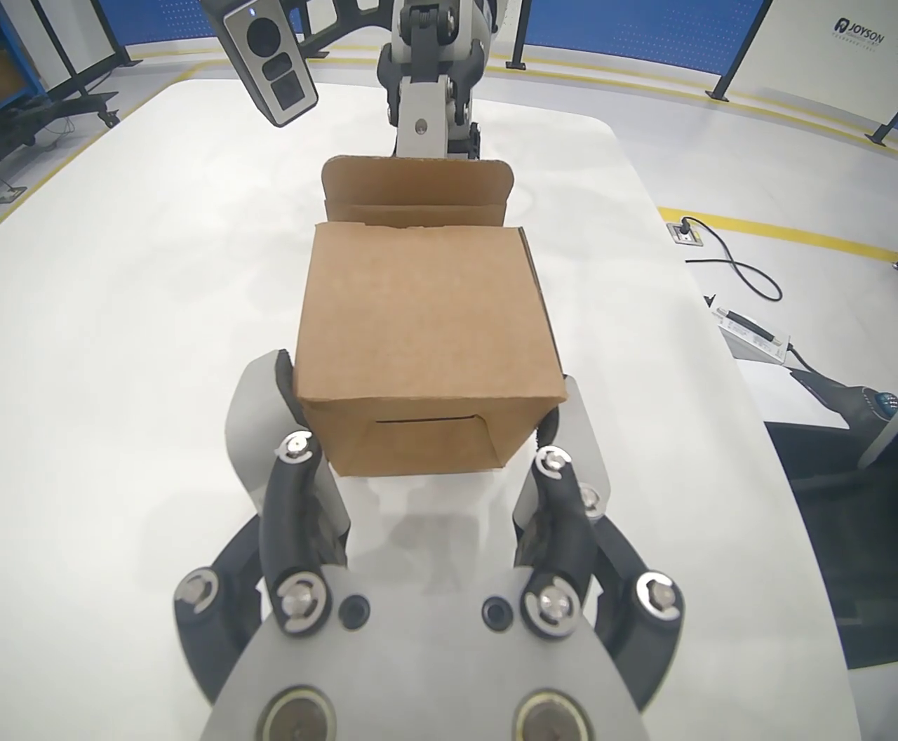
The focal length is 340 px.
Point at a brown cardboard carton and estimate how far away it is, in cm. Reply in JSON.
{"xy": [429, 358], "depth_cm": 10.1}
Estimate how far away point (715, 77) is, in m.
2.180
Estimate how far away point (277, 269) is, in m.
0.239
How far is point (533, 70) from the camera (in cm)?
224.4
